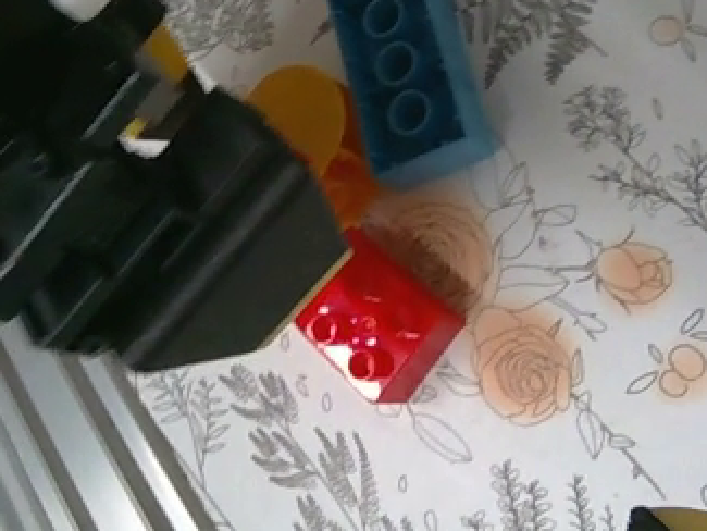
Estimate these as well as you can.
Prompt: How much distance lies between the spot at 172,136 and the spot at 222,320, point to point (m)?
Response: ~0.042 meters.

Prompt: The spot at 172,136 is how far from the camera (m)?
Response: ~0.178 meters.

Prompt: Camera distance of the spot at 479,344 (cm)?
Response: ~24.4 centimeters.

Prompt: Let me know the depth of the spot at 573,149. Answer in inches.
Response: ~9.4 inches.

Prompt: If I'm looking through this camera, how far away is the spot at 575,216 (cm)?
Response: ~23.5 centimeters.

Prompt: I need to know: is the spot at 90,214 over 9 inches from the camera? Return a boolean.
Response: False

